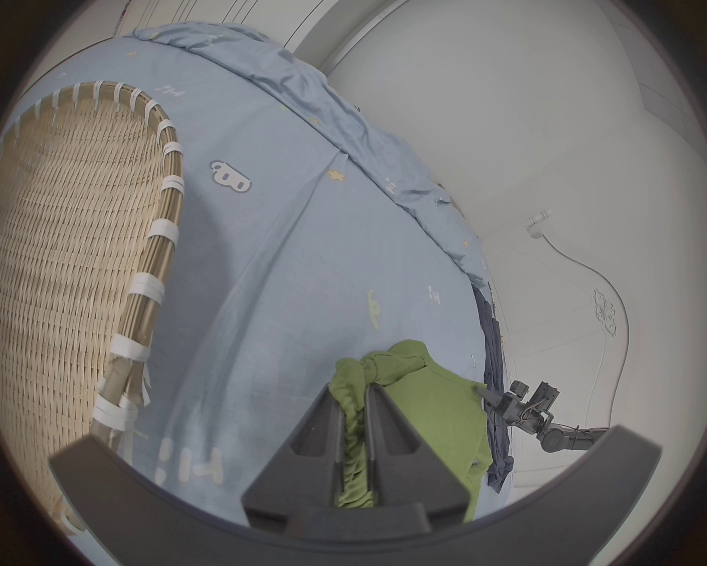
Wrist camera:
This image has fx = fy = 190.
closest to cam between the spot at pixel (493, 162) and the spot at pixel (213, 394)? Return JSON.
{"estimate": "spot at pixel (213, 394)"}
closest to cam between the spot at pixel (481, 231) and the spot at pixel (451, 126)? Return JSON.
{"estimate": "spot at pixel (451, 126)"}
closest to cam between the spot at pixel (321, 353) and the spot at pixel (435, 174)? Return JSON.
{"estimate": "spot at pixel (321, 353)"}
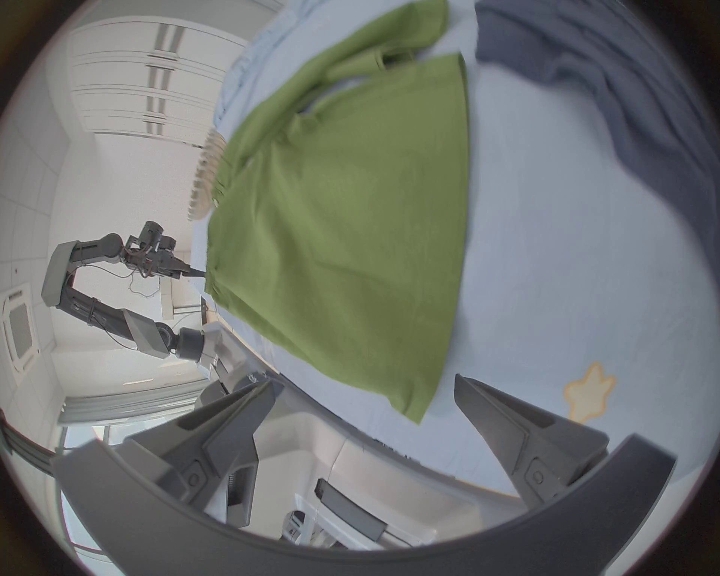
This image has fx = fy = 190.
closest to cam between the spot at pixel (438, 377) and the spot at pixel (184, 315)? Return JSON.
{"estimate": "spot at pixel (438, 377)"}
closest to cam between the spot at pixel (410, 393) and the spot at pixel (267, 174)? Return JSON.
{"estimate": "spot at pixel (410, 393)"}
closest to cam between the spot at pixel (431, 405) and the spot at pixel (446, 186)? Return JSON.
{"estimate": "spot at pixel (446, 186)"}
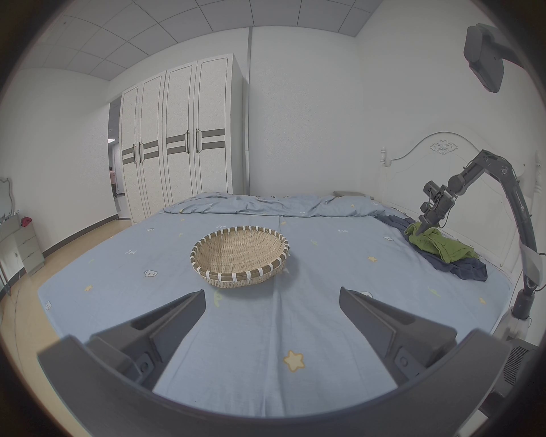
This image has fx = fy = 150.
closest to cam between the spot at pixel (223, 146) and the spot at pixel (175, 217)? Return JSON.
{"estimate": "spot at pixel (175, 217)"}
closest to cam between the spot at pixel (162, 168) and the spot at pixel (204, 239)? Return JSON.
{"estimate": "spot at pixel (204, 239)"}
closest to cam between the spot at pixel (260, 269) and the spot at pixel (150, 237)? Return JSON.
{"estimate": "spot at pixel (260, 269)"}
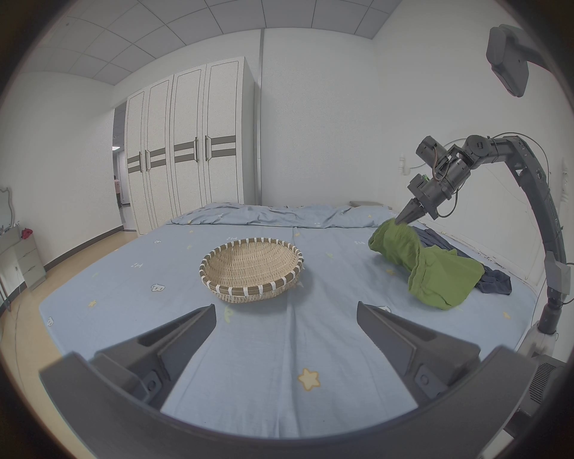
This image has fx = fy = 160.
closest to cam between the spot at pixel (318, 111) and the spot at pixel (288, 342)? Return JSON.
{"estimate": "spot at pixel (288, 342)"}
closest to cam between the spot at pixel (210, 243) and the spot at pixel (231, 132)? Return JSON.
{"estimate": "spot at pixel (210, 243)"}
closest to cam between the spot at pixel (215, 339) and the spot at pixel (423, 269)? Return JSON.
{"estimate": "spot at pixel (215, 339)"}
